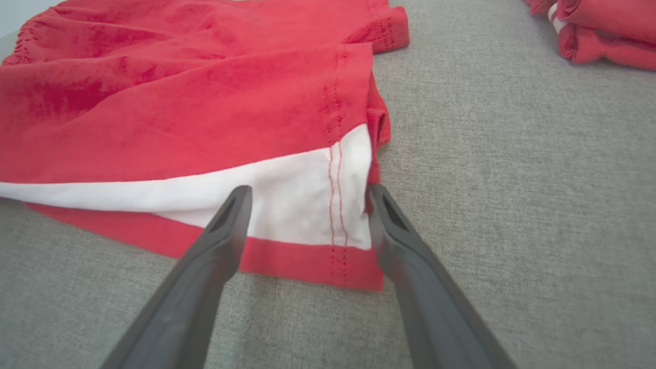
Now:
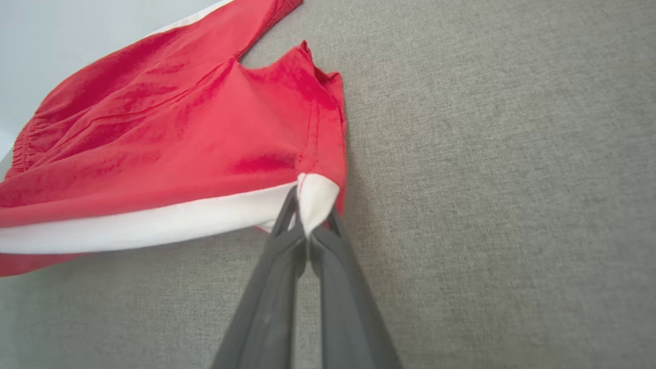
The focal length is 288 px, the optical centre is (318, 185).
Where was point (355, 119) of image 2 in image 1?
[386, 184]
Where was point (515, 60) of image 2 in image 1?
[587, 179]
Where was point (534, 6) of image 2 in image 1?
[612, 120]
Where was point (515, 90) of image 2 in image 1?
[584, 218]
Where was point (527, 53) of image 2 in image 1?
[601, 175]
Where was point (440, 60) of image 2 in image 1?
[500, 146]
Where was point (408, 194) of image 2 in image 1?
hidden
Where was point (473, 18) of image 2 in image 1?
[543, 110]
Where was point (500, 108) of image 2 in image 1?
[564, 235]
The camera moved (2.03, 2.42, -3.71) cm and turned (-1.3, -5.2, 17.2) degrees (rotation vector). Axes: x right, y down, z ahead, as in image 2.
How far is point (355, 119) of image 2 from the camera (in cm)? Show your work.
Match in image 1: (386, 184)
Lens distortion: small
With the camera's turn undone = (386, 184) rotated by (1.3, 5.2, -17.2) degrees = (410, 153)
Parallax in x = 410 - 355 = 55 px
Pixels from centre = 410 - 318 = 92 px
Depth = (focal length × move right - pixels from centre × move ahead) / parallax = (288 × 2.03 - 92 × (-3.71)) / 55 = (584.64 - (-341.32)) / 55 = 925.96 / 55 = 16.8 cm
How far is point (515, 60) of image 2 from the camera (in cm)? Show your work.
Match in image 1: (587, 179)
Lens distortion: too large to triangulate
Estimated depth ≈ 15.2 cm
